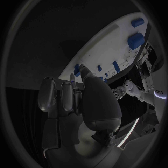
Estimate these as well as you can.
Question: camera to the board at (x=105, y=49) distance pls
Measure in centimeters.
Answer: 10.1 centimeters

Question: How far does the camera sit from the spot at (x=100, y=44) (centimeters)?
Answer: 8.7 centimeters

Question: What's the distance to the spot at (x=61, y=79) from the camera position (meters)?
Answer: 0.186 meters

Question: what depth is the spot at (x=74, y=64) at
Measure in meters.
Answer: 0.139 meters

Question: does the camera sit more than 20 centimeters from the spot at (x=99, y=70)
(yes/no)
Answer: no

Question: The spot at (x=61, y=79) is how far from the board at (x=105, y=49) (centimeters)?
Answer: 17.9 centimeters

